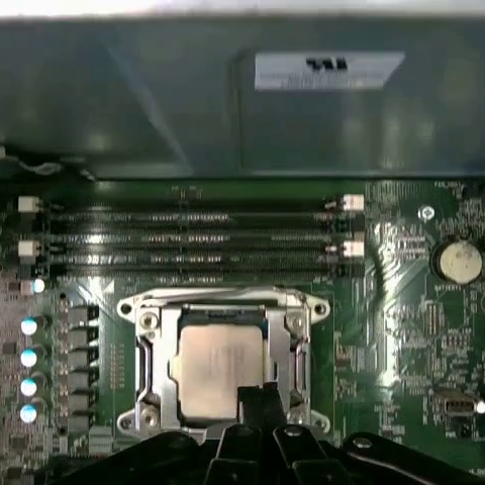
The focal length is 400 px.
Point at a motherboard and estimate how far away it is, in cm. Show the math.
Pixel: (364, 293)
Edges: (216, 181), (217, 425)
Span in the image = √((217 − 216)² + (425 − 181)²) = 244 px
True span ≈ 11.5 cm
Distance from the camera = focal length × true span / span in the image = 400 × 11.5 / 244 = 18.9 cm
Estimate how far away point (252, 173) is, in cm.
18.8
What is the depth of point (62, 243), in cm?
19.3
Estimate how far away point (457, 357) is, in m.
0.193
